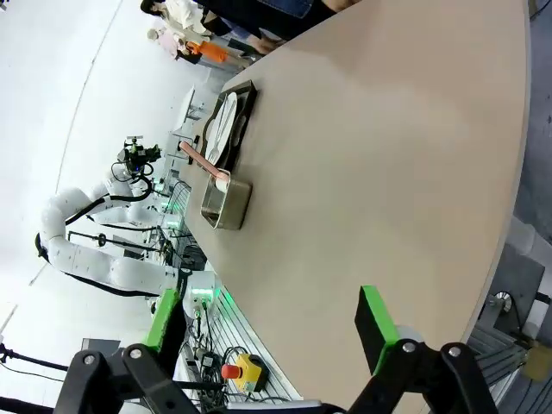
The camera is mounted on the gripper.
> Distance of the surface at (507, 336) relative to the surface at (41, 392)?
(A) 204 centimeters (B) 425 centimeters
B
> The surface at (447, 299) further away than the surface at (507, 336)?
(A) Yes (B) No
B
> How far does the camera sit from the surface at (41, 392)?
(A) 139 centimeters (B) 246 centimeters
B
